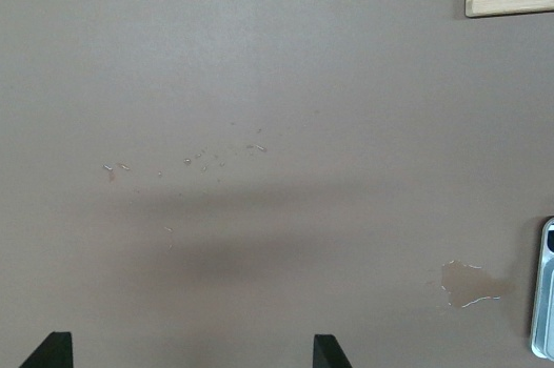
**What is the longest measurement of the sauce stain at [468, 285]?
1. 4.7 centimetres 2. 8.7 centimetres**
2

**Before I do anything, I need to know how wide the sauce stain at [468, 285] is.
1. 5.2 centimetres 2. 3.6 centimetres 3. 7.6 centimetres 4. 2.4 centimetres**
1

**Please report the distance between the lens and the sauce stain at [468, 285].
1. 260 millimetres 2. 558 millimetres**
2

